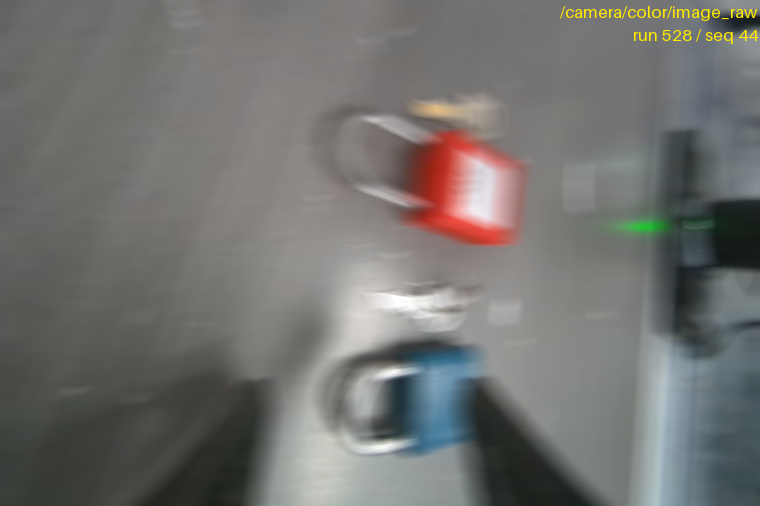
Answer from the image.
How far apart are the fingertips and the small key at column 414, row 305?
Estimated at 0.054 m.
